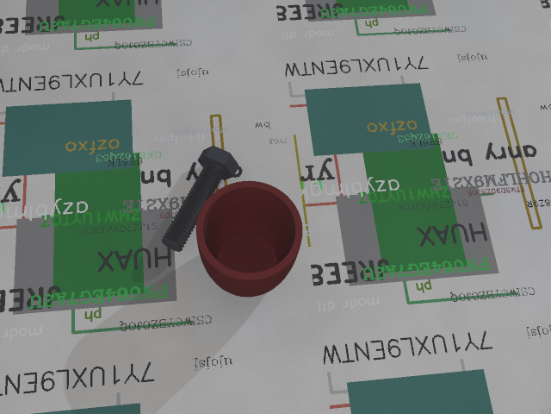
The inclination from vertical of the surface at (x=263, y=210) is 6 degrees.
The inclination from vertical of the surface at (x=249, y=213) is 8 degrees.
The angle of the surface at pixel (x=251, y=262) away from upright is 90 degrees.
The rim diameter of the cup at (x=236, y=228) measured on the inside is 4.2cm.
